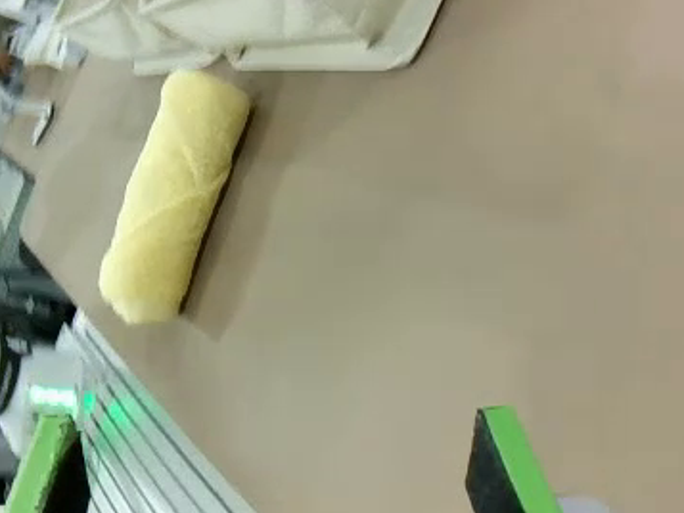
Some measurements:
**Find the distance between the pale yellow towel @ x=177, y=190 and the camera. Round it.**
Looks like 57cm.

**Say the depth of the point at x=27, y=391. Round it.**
Roughly 98cm.

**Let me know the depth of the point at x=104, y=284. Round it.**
57cm or so.

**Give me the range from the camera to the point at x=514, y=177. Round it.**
The camera is 37cm from the point at x=514, y=177.

